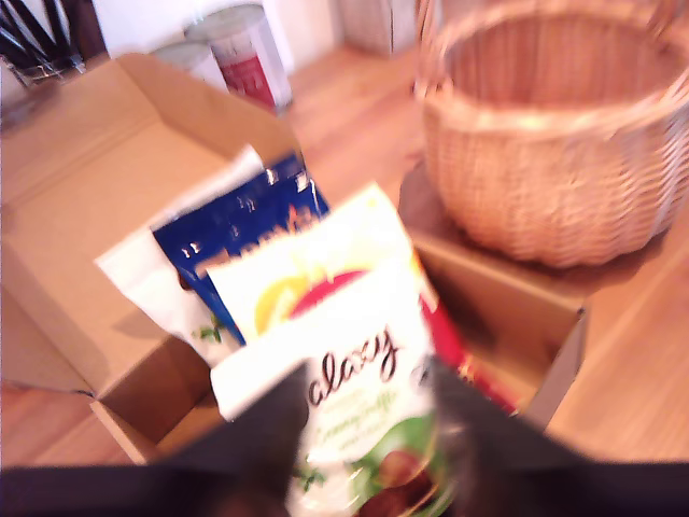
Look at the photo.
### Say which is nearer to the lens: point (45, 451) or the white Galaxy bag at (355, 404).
white Galaxy bag at (355, 404)

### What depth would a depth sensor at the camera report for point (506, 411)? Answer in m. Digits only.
0.097

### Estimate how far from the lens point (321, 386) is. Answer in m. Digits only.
0.211

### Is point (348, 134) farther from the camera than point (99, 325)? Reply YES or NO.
YES

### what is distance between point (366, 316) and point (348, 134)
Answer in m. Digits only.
0.270

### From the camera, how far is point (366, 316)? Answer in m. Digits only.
0.222

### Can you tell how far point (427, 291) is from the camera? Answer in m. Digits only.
0.254

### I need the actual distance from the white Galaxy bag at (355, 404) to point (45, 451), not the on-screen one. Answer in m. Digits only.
0.232

